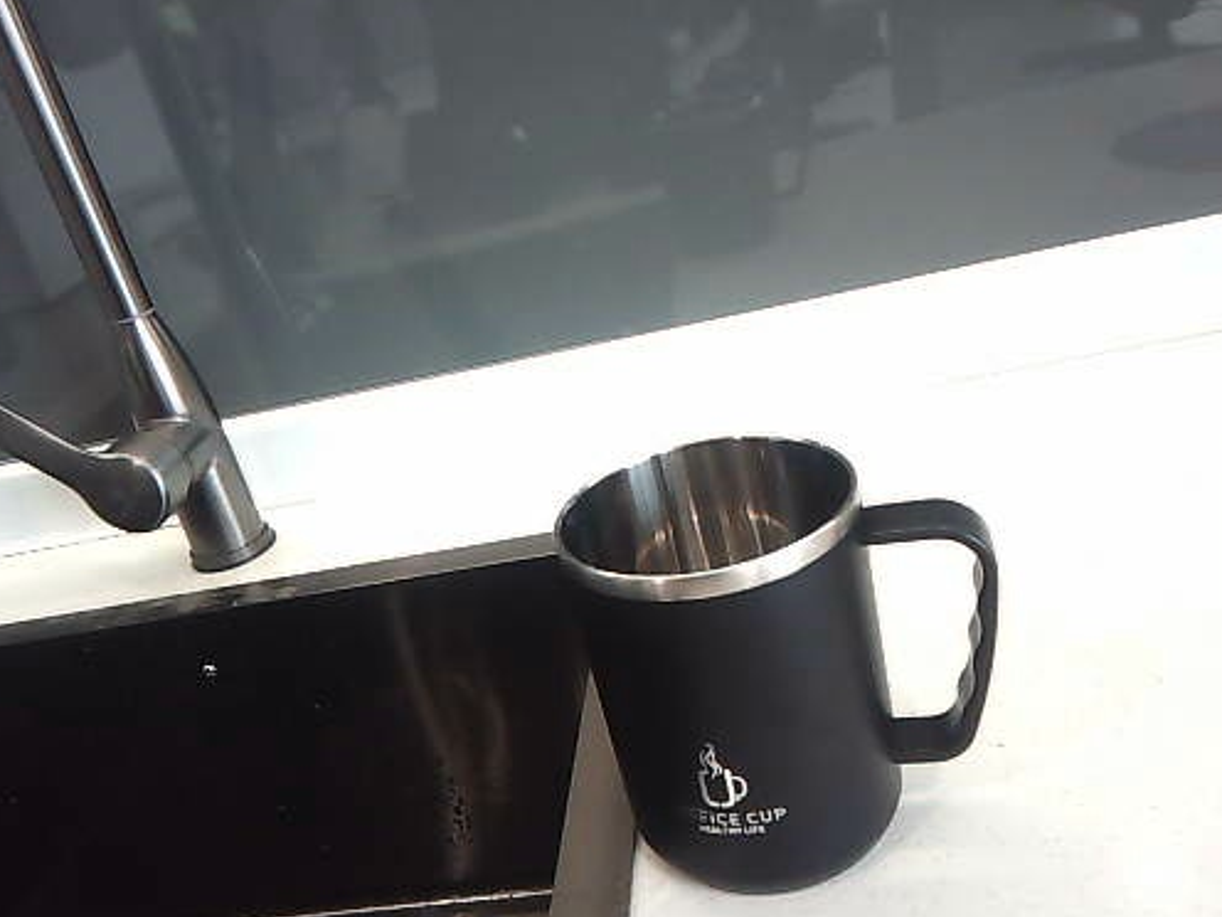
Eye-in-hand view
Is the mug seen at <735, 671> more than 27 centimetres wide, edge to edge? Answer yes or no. No
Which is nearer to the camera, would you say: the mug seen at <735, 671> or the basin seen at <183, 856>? mug
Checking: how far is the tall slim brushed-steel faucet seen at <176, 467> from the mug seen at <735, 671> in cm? 37.2
